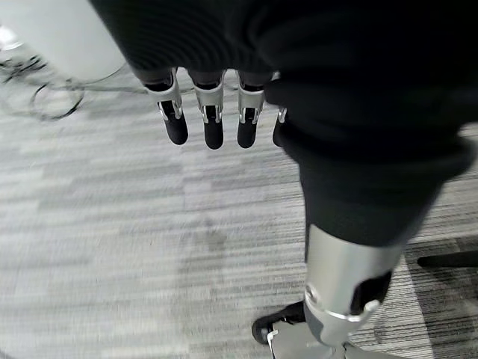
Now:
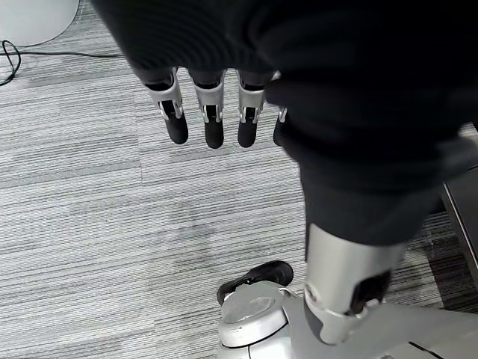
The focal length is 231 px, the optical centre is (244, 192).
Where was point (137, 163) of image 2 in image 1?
[181, 191]
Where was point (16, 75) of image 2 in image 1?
[77, 109]
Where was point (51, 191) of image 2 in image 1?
[105, 213]
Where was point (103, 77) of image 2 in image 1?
[152, 111]
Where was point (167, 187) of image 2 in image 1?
[206, 214]
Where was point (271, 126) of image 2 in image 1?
hidden
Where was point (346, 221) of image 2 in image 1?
on the gripper
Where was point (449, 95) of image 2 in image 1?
on the gripper
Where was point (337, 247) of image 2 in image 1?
on the gripper
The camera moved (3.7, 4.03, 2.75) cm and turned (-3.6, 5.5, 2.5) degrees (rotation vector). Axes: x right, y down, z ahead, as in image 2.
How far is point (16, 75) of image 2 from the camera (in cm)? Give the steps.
Same point in image 1: (77, 109)
Lens distortion: small
Without the rotation = (77, 109) rotated by (3.6, -5.5, -2.5) degrees = (31, 93)
Shift in y = 93 - 75 = 18 px
Pixels from centre = 93 - 192 = -99 px
Depth = (focal length * move down - pixels from centre * move ahead) / shift = (231 * 4.03 - (-99) * 2.75) / 18 = (930.93 - (-272.25)) / 18 = 1203.18 / 18 = 66.8 cm
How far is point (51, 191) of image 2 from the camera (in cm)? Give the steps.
Same point in image 1: (105, 213)
Lens distortion: small
Without the rotation = (105, 213) rotated by (3.6, -5.5, -2.5) degrees = (74, 206)
Shift in x = 74 - 51 = 23 px
Pixels from centre = 74 - 244 = -170 px
Depth = (focal length * move right - pixels from centre * move ahead) / shift = (231 * 3.7 - (-170) * 2.75) / 23 = (854.7 - (-467.5)) / 23 = 1322.2 / 23 = 57.5 cm
